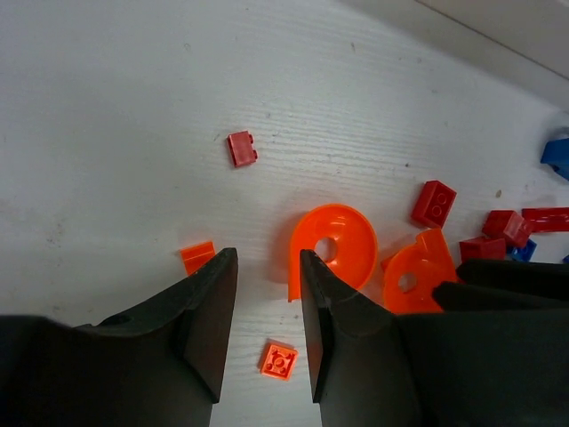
**Question:** Which side of the frame, left or right, would you cut away to lose the small blue brick at (518, 253) while keeping the small orange brick at (279, 360)?
A: left
B: right
**Answer:** B

**Question:** Listing them left to right as the camera sees them, which should I name first, the small orange brick at (279, 360) or the small blue brick at (518, 253)?
A: the small orange brick
B: the small blue brick
**Answer:** A

**Question:** If rows were numbered upward starting from the bottom edge, which of the small orange brick at (279, 360) or the small blue brick at (518, 253) would be in a higher-numbered row?
A: the small blue brick
B: the small orange brick
**Answer:** A

